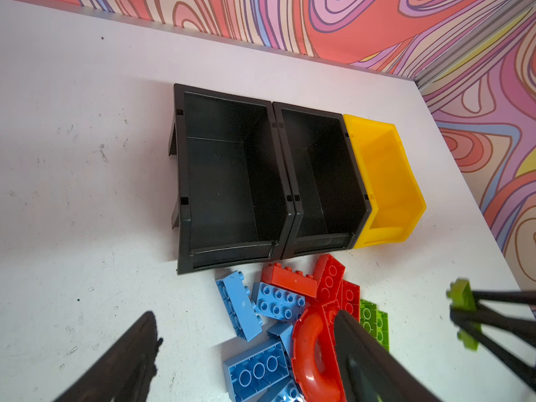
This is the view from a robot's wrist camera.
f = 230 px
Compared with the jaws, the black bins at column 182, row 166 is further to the left in the image.
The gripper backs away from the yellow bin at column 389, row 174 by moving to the left.
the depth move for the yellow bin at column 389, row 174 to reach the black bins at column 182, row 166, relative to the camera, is closer
